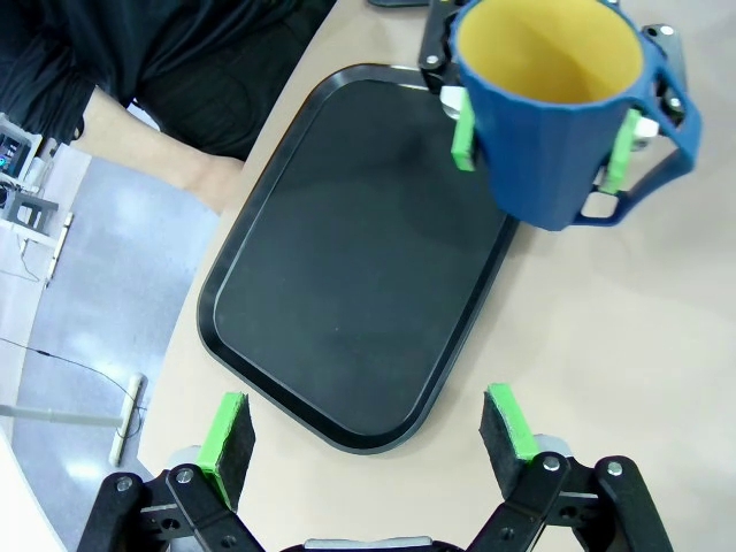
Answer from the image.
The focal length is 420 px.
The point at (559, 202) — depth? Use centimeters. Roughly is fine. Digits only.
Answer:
19
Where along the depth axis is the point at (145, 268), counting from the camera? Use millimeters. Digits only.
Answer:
1868
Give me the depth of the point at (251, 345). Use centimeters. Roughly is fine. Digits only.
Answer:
38
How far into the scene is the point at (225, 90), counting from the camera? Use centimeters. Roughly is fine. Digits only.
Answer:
51
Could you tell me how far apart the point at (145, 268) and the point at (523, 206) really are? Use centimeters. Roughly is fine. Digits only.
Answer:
204
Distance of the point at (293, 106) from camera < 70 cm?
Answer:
yep
